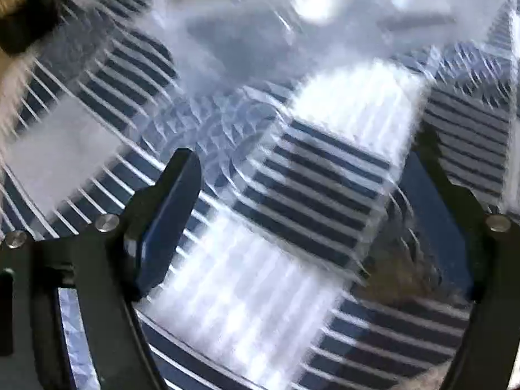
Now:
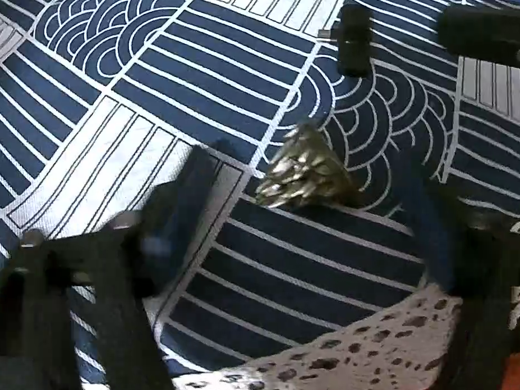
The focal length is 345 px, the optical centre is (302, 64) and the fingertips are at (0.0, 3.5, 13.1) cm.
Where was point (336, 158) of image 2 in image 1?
[411, 262]
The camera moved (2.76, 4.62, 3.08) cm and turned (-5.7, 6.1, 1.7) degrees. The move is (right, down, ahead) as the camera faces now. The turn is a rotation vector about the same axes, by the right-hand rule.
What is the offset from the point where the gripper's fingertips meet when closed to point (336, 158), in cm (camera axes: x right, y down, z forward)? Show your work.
In image 1: (411, 262)
Lens distortion: too large to triangulate
Depth by eye ≈ 11.4 cm
Right of the camera = (x - centre x) * depth / focal length = (336 - 302) * 11.4 / 345 = 1.1 cm
Down from the camera = (y - centre y) * depth / focal length = (158 - 64) * 11.4 / 345 = 3.1 cm
Offset = (right, down, depth) - fingertips = (1.1, 3.1, 11.4) - (0.0, 3.5, 13.1) = (1.1, -0.4, -1.7) cm
Between the fingers? yes
